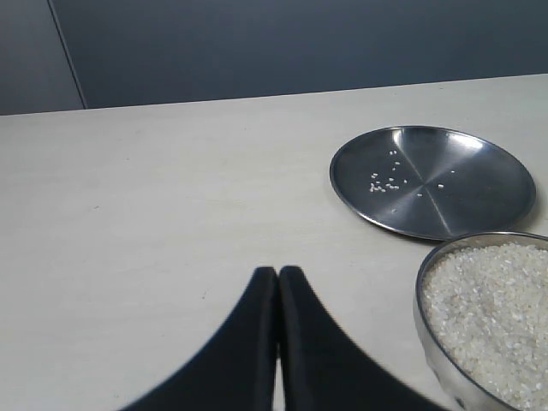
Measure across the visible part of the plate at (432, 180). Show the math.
Real size: about 20.1 cm
Edges: (331, 183), (534, 183)
Size in the image = 534 - 331 = 203 px
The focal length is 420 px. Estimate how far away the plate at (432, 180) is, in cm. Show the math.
Depth = focal length * real size / size in the image = 420 * 20.1 / 203 = 41.6 cm
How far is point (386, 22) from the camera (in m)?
0.811
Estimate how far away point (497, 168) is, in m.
0.458
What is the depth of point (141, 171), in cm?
50.0
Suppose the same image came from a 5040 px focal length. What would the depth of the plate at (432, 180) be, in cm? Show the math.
Depth = focal length * real size / size in the image = 5040 * 20.1 / 203 = 499.0 cm
